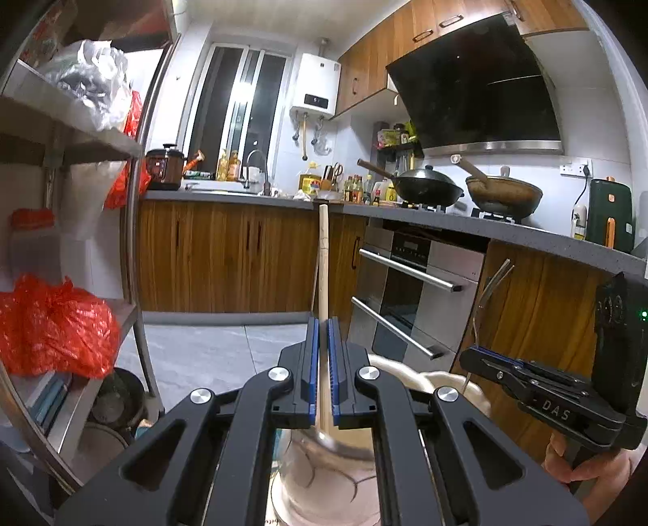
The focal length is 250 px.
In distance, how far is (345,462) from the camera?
0.278 ft

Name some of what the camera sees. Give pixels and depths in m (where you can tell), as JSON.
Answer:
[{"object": "cream ceramic holder", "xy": [324, 474], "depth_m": 0.090}, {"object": "wooden chopstick", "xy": [322, 259]}, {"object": "metal shelf rack", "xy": [133, 226], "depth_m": 0.519}, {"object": "built-in oven", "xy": [412, 295], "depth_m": 0.786}, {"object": "grey counter", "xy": [446, 222], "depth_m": 0.624}]

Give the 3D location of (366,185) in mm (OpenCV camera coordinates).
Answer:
(336, -594, 1757)

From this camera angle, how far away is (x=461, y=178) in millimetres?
1167

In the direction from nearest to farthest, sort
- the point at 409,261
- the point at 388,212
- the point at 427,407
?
the point at 427,407
the point at 409,261
the point at 388,212

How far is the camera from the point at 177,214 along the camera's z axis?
115.8 centimetres

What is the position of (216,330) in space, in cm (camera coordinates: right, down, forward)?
(-61.7, 38.6, 135.2)

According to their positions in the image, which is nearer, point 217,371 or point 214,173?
point 217,371

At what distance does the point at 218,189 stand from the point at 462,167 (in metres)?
1.607

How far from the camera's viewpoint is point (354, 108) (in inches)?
59.70

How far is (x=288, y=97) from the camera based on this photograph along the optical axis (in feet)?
5.682

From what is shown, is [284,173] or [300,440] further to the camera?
[284,173]

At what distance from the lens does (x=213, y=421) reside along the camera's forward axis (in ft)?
0.201

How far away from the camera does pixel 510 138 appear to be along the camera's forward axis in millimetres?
771

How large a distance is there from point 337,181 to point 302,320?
1.047m

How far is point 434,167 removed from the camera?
1338 mm

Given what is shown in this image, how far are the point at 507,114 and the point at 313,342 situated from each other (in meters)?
1.234

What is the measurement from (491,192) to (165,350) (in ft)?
5.182
